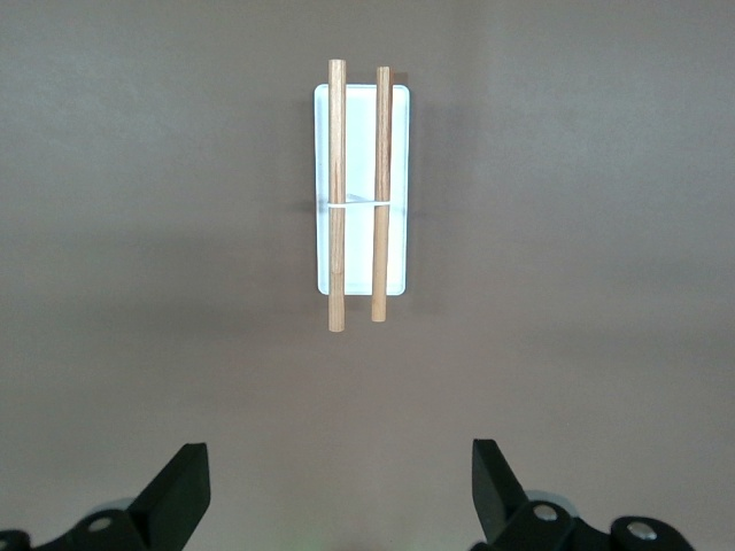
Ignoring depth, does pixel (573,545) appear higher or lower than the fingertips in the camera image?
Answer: In the camera image, pixel (573,545) appears lower than the fingertips.
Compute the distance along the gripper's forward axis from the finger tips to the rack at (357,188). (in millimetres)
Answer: I'd say 362 millimetres.
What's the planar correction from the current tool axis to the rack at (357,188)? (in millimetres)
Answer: It's 6 millimetres to the left and 137 millimetres up.
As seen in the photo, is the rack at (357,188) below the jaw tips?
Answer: No.
